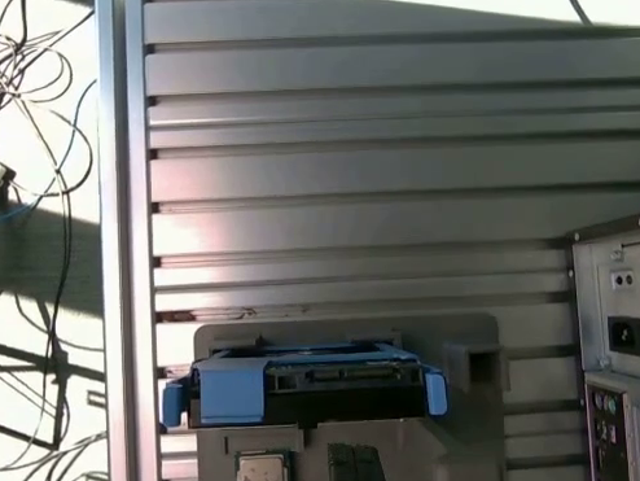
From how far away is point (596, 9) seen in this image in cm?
40.4

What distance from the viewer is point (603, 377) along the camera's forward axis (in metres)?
0.34

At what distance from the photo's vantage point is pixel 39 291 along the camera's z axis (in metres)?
1.19

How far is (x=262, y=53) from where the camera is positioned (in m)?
0.39

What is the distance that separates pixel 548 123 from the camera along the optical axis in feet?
1.28

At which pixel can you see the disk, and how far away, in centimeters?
(306,388), 21.3 centimeters

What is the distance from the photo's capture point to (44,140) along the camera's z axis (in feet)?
4.02

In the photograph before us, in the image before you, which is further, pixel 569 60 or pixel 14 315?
pixel 14 315

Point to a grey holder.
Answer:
(473,344)

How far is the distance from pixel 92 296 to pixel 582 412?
3.631ft

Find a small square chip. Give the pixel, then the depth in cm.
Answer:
(262, 476), 33.8 cm

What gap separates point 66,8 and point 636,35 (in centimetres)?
127.0

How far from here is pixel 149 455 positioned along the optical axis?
1.170 feet

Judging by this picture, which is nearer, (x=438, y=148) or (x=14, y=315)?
(x=438, y=148)

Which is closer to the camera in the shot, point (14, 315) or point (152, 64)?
point (152, 64)

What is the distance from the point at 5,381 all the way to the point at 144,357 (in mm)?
1039

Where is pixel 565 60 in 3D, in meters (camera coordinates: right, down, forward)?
(0.188, -0.137, 0.398)

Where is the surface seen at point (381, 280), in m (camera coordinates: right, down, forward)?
(0.045, 0.030, 0.376)

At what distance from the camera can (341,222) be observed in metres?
0.38

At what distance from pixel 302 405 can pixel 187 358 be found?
0.584 ft
